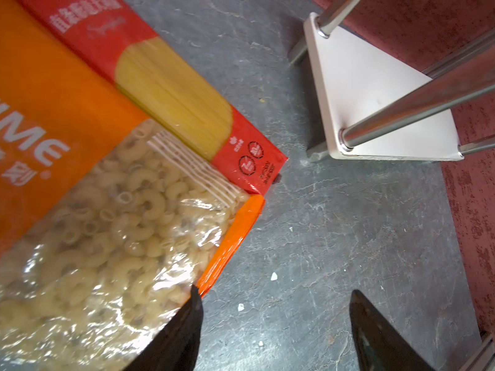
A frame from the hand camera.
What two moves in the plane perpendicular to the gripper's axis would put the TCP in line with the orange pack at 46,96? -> 15.0 centimetres to the left, then 7.5 centimetres up
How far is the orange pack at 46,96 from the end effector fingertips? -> 18.9 centimetres
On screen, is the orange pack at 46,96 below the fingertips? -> no
